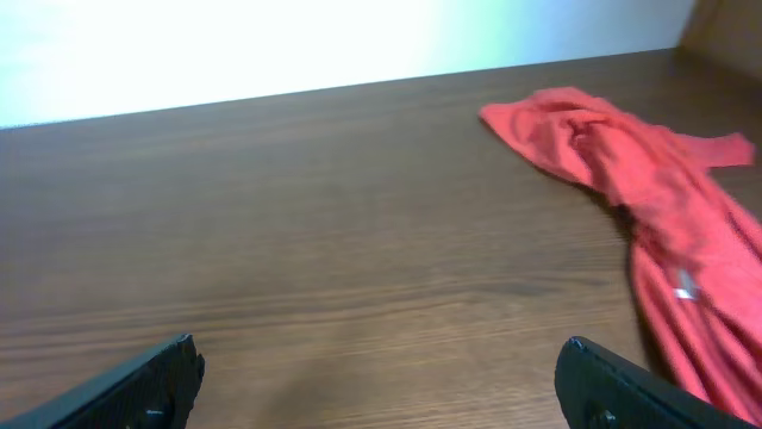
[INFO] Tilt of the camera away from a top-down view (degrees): 49°
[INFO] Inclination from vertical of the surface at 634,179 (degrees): 70°
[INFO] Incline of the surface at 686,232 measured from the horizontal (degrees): 23°
